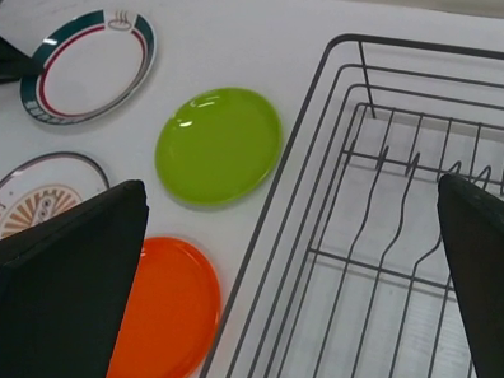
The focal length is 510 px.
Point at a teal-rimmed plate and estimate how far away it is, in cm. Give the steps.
Position in the image: (98, 56)
Edges: (22, 100), (152, 34)
Apparent span = sqrt((152 - 22)^2 + (100 - 34)^2) = 146 px
Real span: about 19.8 cm
Depth = focal length * real span / apparent span = 510 * 19.8 / 146 = 69.2 cm
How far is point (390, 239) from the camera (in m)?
0.49
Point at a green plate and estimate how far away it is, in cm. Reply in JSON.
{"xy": [220, 141], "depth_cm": 58.6}
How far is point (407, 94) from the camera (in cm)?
57.3
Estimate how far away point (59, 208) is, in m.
0.59
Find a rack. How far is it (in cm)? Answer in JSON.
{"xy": [341, 330], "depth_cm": 45.4}
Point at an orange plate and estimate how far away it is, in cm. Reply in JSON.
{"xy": [172, 309], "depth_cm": 49.3}
